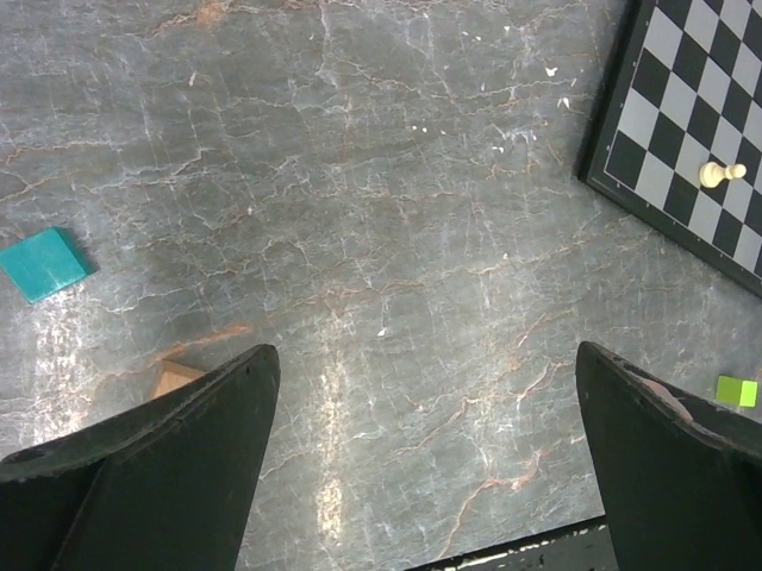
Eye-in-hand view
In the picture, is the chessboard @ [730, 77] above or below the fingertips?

above

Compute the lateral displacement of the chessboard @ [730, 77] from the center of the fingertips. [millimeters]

265mm right

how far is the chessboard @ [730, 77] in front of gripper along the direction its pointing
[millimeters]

342mm

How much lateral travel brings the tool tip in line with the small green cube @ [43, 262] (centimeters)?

16.4cm left

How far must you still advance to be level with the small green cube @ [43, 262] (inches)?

2.7in

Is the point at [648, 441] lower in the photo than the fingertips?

yes

